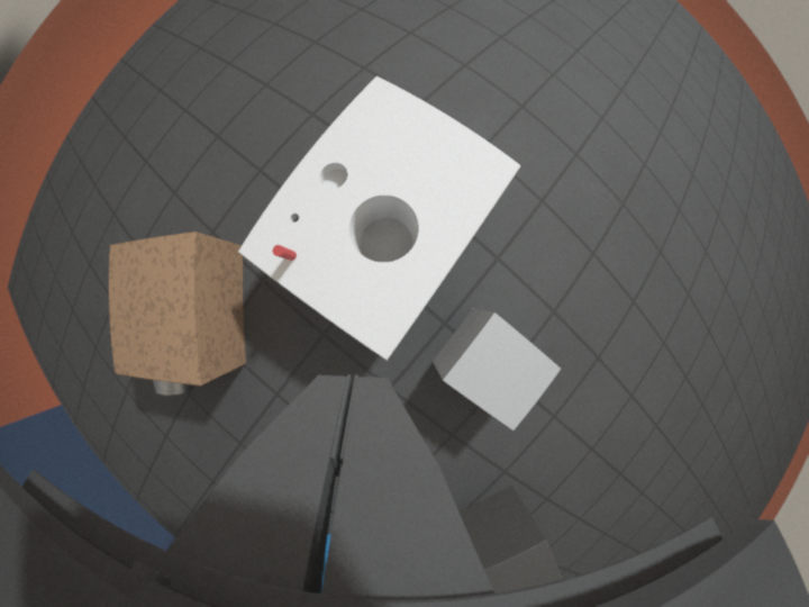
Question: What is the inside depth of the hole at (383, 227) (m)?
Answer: Approx. 0.041m

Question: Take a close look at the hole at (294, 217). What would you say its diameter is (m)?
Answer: Approx. 0.004m

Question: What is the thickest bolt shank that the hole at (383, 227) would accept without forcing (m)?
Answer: Approx. 0.028m

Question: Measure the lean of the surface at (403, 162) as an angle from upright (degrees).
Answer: Approx. 90°

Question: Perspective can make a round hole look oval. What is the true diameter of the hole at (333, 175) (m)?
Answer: Approx. 0.012m

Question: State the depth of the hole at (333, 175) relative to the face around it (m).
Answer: Approx. 0.008m

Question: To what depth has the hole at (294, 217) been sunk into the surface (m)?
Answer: Approx. 0.007m

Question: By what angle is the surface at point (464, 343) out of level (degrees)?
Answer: Approx. 89°

